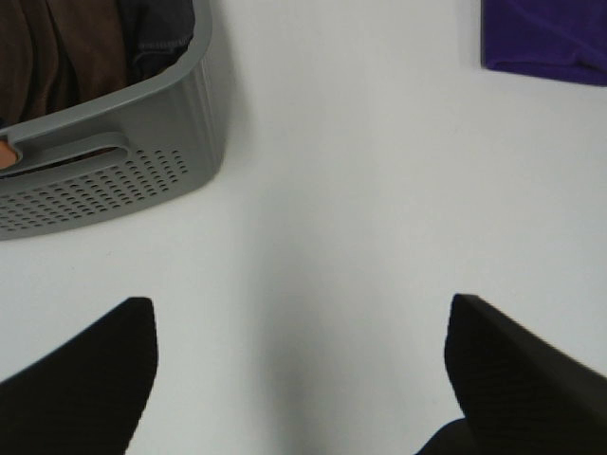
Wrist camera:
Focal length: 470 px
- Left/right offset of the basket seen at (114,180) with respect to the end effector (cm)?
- Left: 13.7 centimeters
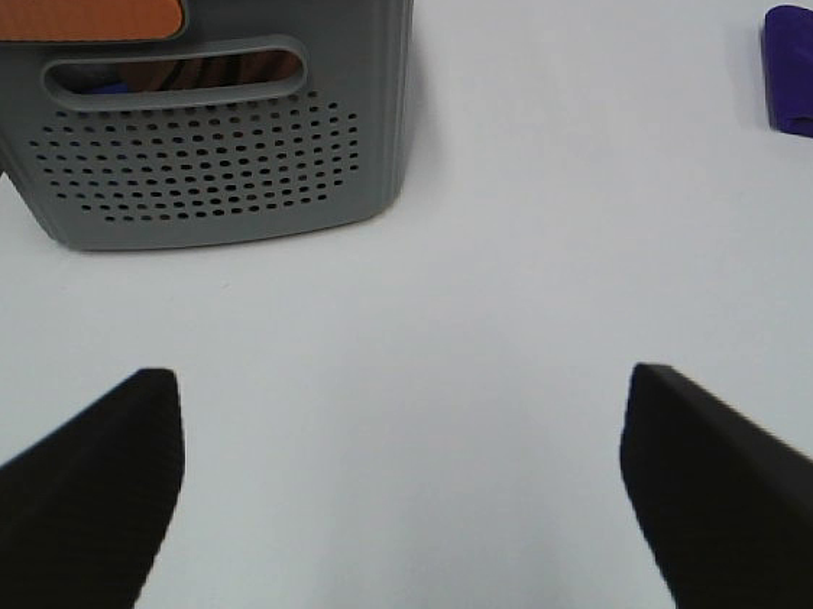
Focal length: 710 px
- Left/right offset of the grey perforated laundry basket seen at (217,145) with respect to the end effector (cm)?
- Left: 9.6 centimeters
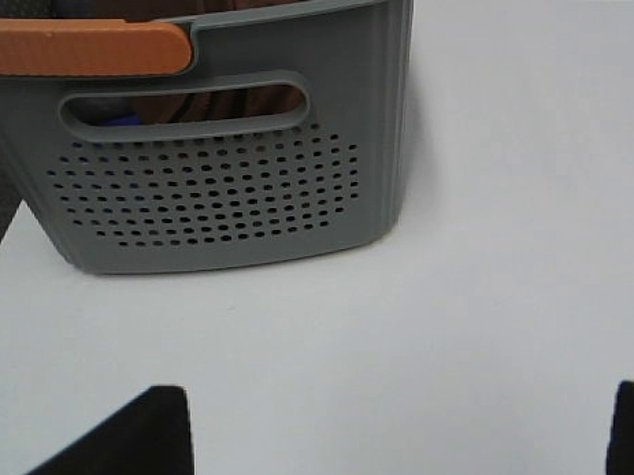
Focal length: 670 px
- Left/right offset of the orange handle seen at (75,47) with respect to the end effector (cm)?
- Left: 13.9 centimeters
